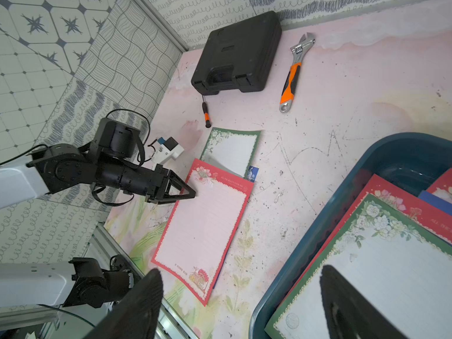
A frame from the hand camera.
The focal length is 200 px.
[request] Is the gripper going to be short of the stationery paper seen at (431, 283) even after moving 5 centimeters in the direction it points?
[reply] Yep.
[request] Need to align with the stationery paper seen at (431, 283): what's my horizontal and vertical correction (cm)? Roughly is fine.
[reply] Right 23 centimeters and down 14 centimeters.
[request] After a 45 centimeters push forward along its pointing axis, is the end effector still shy of the storage box seen at (410, 152)?
[reply] Nope.
